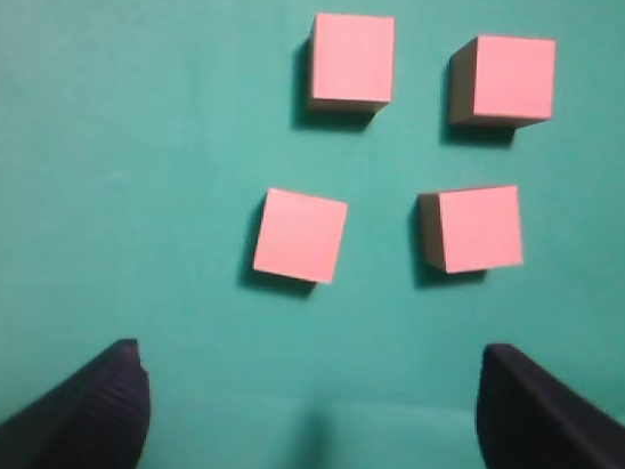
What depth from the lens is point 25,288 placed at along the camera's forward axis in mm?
230

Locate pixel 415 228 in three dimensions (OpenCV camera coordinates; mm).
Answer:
(44, -2, 240)

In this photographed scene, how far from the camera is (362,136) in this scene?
0.783 feet

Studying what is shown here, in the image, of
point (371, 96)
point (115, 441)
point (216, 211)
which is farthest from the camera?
point (216, 211)

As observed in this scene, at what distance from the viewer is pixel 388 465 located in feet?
0.804

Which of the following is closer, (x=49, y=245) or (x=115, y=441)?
(x=115, y=441)

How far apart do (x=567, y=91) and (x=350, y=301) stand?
0.134 m

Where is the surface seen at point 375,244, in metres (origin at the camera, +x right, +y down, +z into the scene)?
(0.027, 0.004, 0.240)

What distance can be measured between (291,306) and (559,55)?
0.161m

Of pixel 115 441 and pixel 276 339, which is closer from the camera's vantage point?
pixel 115 441

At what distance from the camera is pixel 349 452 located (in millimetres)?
243

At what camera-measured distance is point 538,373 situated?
101 mm

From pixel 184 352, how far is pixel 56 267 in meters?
0.062

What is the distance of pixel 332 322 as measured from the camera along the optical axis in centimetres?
23.9

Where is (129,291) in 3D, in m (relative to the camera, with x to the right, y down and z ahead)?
(-0.075, 0.023, 0.233)

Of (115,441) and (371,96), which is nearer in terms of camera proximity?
(115,441)

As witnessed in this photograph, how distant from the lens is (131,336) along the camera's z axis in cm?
23.4

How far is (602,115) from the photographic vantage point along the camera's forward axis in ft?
0.816

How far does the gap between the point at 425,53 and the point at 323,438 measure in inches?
6.74

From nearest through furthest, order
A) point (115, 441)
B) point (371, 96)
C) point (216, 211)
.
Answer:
point (115, 441) → point (371, 96) → point (216, 211)

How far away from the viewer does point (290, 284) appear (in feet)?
0.774

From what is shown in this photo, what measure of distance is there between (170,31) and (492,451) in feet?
0.651

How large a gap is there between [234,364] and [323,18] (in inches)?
5.63
